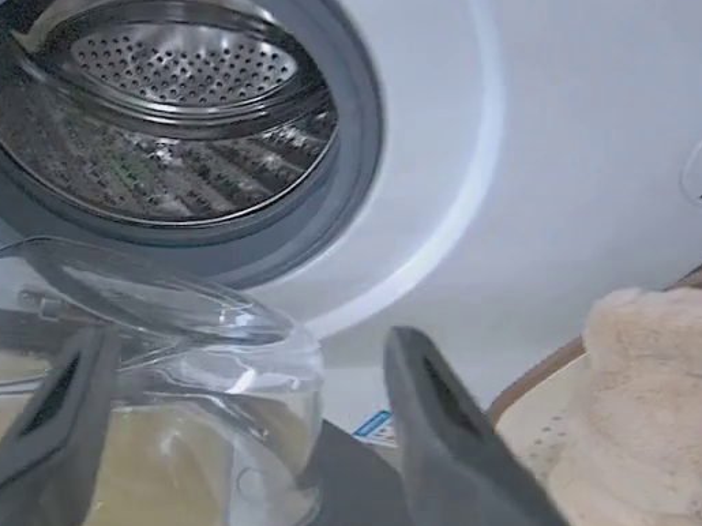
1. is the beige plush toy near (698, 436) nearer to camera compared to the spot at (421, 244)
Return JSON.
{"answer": true}
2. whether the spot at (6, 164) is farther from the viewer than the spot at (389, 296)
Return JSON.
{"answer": false}
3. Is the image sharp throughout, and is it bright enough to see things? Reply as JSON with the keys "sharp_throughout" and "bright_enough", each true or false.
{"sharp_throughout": false, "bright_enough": true}
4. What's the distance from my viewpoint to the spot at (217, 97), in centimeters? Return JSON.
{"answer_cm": 85.5}
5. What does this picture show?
A gripper is in front of an open front-loading washing machine with an empty-looking metal drum, with a fluffy beige item in a basket to the right.
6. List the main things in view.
washing machine, clear door, gripper fingers, fluffy beige item, basket
